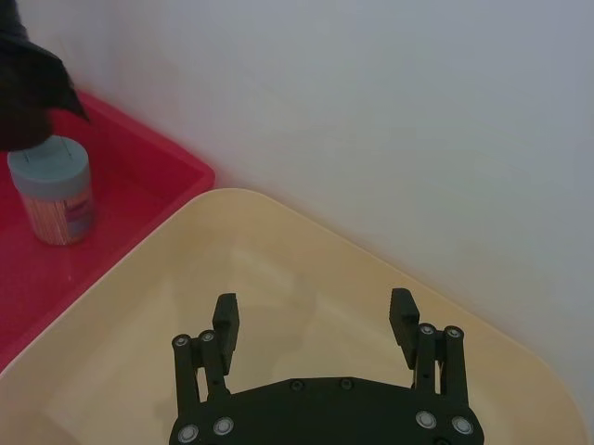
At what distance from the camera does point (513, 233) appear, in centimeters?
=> Around 25.2 cm
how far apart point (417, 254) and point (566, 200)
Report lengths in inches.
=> Around 4.4 in
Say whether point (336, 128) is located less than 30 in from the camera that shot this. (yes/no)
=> Yes
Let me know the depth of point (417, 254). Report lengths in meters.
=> Around 0.304 m
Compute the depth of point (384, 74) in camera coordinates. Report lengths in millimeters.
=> Around 232 mm
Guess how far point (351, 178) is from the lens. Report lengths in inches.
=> Around 11.6 in
